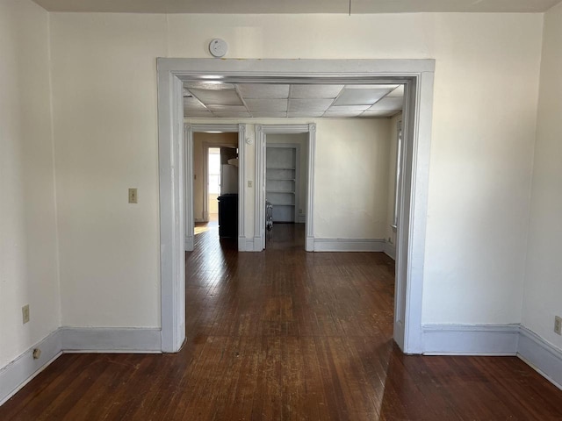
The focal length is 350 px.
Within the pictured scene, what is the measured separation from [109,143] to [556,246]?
3161 millimetres

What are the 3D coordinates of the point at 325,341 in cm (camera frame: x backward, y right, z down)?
(-285, 36, 107)

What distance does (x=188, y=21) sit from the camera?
8.00ft

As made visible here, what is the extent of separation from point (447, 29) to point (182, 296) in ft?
9.07

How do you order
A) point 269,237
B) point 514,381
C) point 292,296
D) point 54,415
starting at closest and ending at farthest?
point 54,415, point 514,381, point 292,296, point 269,237

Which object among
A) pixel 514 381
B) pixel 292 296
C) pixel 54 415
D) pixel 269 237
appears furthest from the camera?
pixel 269 237

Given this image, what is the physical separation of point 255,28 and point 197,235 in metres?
5.98

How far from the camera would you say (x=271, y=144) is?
9547 millimetres

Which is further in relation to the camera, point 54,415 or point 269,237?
point 269,237

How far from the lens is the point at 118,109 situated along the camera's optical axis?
249 cm

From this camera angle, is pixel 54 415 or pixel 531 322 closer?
pixel 54 415

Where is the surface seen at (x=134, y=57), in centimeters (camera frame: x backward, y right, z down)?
(-246, -103, -108)

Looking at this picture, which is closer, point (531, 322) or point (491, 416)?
point (491, 416)

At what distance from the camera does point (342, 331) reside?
3025 mm

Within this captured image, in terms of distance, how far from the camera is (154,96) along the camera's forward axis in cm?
248

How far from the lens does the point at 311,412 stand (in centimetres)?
198

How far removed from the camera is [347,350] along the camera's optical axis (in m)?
2.71

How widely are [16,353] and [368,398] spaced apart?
2.19 m

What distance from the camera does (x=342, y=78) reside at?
2520 millimetres

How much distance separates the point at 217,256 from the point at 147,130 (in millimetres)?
3625

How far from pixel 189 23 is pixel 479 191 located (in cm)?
240

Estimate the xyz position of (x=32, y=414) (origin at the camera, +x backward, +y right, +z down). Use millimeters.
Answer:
(-1935, -1378, 1134)

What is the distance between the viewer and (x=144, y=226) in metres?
2.56
